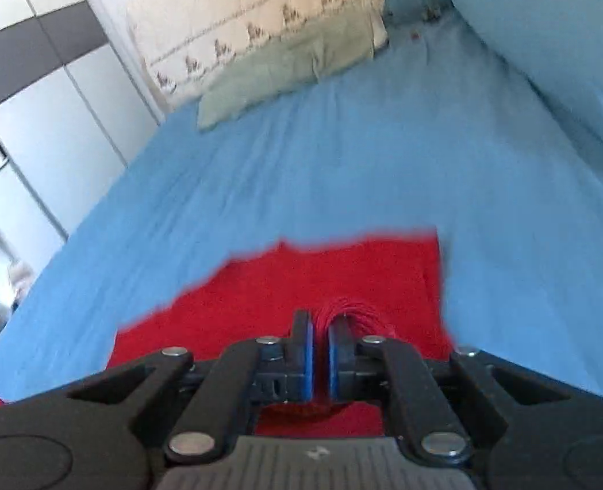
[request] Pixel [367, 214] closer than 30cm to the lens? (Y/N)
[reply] N
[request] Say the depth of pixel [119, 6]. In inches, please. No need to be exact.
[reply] 61in
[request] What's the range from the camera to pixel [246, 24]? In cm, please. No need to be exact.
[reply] 139cm
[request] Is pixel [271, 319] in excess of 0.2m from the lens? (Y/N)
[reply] Y
